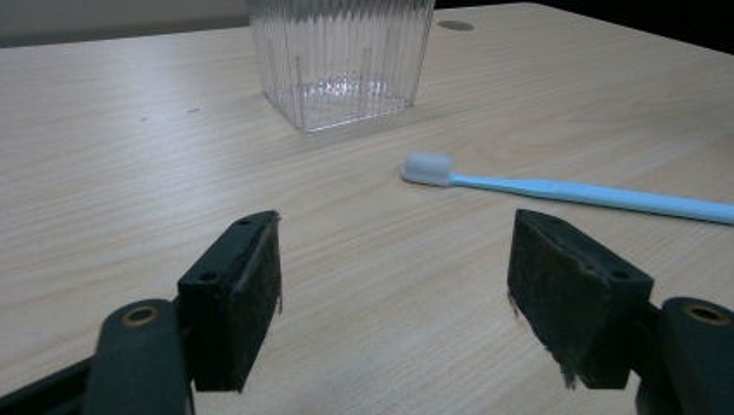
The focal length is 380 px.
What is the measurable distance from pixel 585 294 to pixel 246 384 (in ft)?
0.350

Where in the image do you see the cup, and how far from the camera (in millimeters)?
[341, 52], 229 millimeters

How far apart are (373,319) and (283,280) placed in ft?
0.137

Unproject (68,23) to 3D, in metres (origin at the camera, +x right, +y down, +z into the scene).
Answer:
(-0.956, -0.591, 1.194)

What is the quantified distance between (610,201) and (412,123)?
0.445 feet

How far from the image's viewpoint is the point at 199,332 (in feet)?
0.220

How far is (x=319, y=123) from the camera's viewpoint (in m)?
0.252

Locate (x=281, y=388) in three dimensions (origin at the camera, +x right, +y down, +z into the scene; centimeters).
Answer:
(-2.9, 6.0, 12.5)

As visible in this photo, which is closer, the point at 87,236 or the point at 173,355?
the point at 173,355

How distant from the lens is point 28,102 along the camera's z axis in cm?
27.1

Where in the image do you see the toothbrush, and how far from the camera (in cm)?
[561,191], 21.0 cm

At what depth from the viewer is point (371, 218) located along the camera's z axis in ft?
0.632

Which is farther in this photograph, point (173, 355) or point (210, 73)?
point (210, 73)

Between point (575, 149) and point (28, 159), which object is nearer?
point (28, 159)

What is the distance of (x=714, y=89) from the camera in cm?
36.9

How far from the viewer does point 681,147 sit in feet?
0.888

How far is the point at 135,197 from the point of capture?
0.641 feet

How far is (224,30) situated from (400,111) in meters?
0.271

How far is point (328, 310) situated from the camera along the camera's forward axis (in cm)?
14.9
